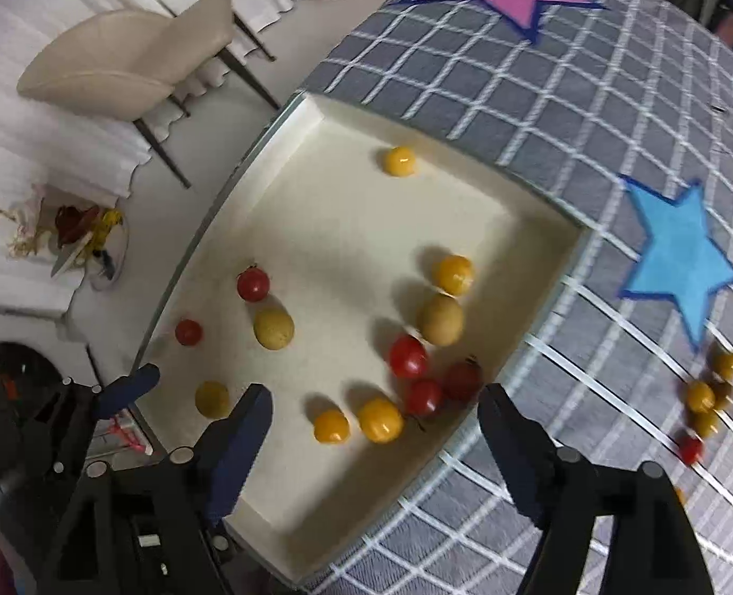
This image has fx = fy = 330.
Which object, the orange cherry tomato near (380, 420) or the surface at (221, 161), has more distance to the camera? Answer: surface at (221, 161)
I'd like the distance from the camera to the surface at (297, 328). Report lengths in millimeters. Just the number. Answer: 203
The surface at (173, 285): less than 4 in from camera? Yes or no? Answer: No.
